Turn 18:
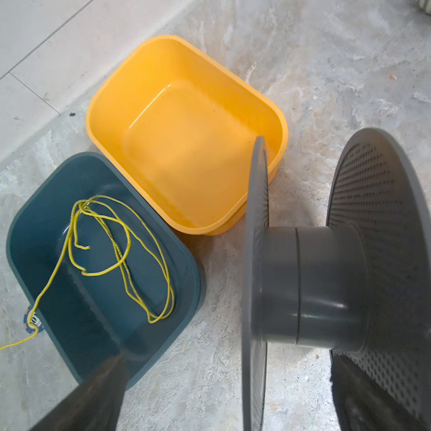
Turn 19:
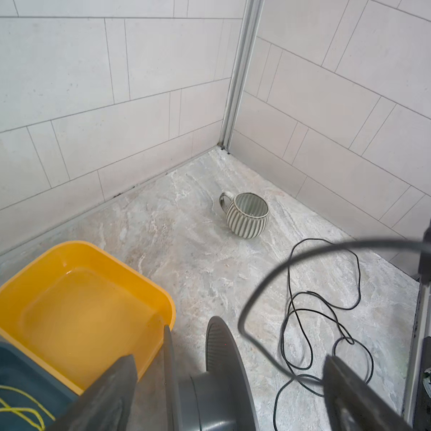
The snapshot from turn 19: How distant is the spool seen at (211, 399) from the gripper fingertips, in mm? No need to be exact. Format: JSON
{"value_mm": 205}
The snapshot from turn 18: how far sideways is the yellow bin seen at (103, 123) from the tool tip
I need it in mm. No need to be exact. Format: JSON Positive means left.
{"left_mm": 163}
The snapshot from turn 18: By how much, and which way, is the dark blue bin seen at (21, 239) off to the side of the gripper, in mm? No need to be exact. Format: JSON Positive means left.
{"left_mm": 256}
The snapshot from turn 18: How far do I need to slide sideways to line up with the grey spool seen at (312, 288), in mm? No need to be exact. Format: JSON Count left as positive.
{"left_mm": -50}
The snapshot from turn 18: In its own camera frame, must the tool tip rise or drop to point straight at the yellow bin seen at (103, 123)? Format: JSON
{"value": "up"}
